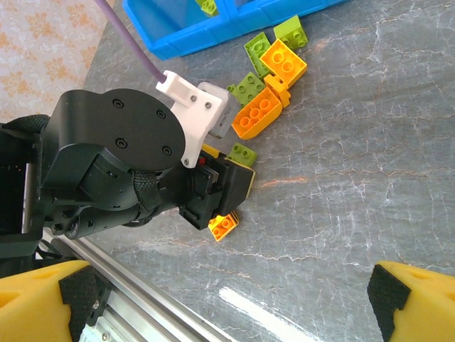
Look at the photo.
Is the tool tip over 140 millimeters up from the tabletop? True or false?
True
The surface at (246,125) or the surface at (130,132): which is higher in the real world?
The surface at (130,132)
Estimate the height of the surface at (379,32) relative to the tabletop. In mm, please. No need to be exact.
0 millimeters
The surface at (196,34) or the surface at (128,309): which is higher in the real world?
The surface at (196,34)
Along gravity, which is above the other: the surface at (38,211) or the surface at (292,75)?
The surface at (38,211)
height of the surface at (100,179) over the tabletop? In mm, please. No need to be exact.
206 millimeters
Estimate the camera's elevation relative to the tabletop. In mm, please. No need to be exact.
298 millimeters
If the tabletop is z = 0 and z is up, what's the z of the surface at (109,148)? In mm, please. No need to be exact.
218 millimeters
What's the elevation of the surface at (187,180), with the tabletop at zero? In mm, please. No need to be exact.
107 millimeters
